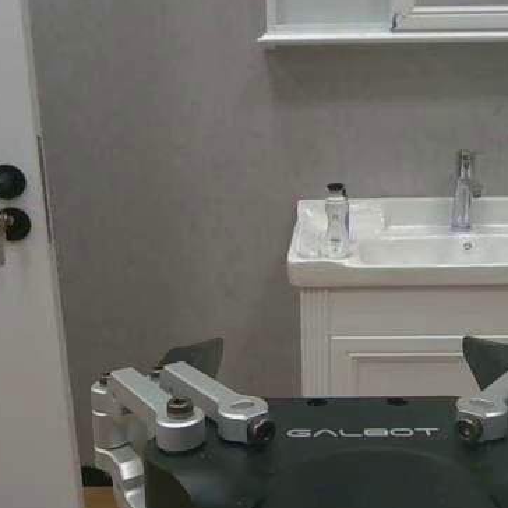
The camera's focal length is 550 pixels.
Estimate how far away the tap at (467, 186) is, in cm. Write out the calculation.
Real span ≈ 17.4 cm
Edge pixels: (464, 229), (471, 151)
Span in pixels = sqrt((471 - 464)^2 + (229 - 151)^2) = 78 px
Distance = focal length * real span / span in pixels = 550 * 17.4 / 78 = 122.7 cm
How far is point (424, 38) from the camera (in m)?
1.11
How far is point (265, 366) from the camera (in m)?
1.38
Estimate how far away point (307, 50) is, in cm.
122.0
